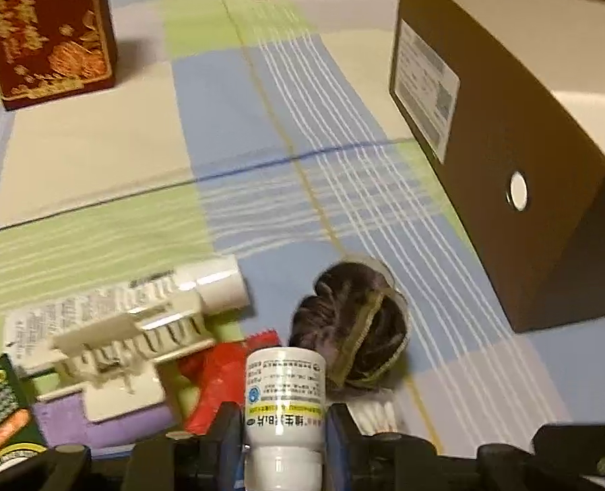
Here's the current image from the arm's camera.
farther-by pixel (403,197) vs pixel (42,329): 90 mm
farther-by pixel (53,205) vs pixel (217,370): 115 mm
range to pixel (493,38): 240 mm
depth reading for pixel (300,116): 389 mm
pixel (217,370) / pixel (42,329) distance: 113 mm
